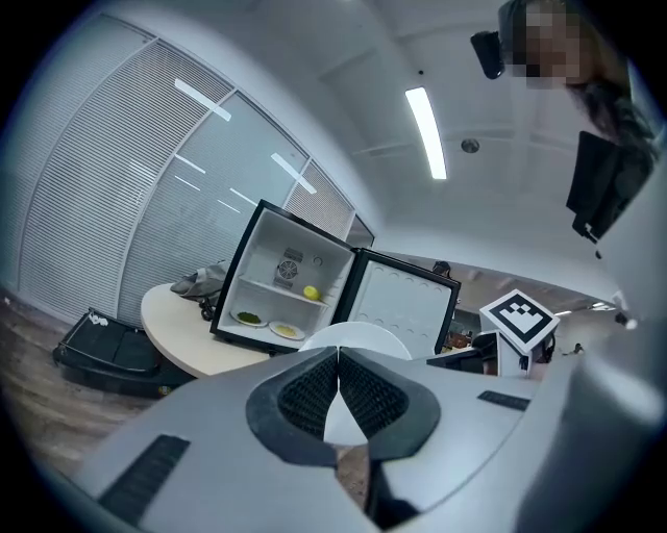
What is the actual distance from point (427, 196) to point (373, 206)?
1.155 meters

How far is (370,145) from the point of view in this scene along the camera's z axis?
7.141ft

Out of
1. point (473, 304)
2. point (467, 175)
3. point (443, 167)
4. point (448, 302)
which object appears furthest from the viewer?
point (473, 304)

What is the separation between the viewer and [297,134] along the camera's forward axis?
4.914ft

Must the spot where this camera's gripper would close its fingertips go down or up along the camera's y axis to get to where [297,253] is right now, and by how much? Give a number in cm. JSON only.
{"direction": "up", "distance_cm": 12.0}

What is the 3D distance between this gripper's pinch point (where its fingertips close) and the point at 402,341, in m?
0.511

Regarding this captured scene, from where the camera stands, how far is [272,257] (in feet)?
2.229

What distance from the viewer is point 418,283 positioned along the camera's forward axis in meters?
0.539

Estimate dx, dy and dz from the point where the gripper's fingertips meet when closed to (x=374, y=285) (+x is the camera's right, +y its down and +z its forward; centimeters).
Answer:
(13.8, 1.3, 45.4)

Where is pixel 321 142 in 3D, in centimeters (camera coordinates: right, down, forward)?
(-17.5, -167.0, 175.9)

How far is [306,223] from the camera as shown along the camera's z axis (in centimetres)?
53.6

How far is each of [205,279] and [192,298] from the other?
4.40 inches

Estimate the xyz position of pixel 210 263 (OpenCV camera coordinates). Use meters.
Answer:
(-1.070, -0.032, 1.145)

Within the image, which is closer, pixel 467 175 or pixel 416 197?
pixel 467 175

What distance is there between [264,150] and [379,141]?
183.2 cm

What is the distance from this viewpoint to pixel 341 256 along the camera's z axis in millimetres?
686

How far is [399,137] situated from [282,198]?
6.442ft

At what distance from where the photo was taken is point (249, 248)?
0.489 meters

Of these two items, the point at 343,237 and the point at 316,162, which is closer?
the point at 316,162

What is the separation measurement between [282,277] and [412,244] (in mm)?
2617

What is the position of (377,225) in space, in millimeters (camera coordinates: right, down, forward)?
(848, -836, 2985)

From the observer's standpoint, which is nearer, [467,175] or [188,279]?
[188,279]

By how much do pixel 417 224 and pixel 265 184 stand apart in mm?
2617

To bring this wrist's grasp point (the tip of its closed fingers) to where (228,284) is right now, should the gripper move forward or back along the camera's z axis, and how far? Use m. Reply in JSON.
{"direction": "forward", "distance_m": 0.320}

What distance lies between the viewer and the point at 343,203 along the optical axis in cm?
226.1

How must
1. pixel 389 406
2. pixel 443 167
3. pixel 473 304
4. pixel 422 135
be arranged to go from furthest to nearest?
pixel 473 304, pixel 443 167, pixel 422 135, pixel 389 406

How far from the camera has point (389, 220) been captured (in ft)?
10.311
